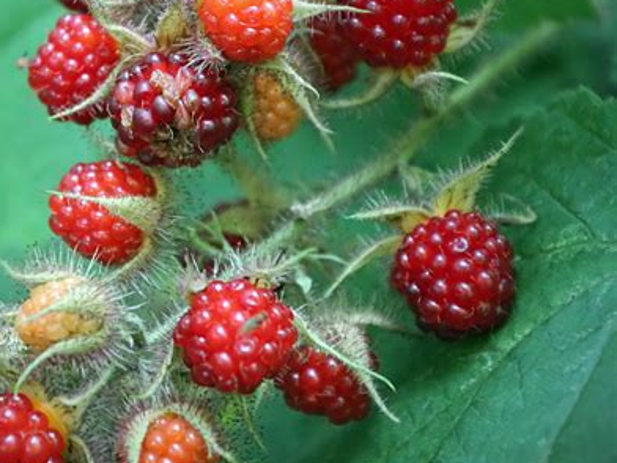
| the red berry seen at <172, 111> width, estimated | 1.2 centimetres |
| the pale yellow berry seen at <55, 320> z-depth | 16.3 centimetres |
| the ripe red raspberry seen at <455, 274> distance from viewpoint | 16.8 centimetres |
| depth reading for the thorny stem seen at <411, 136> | 18.7 centimetres |
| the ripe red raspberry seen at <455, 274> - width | 1.1 centimetres |
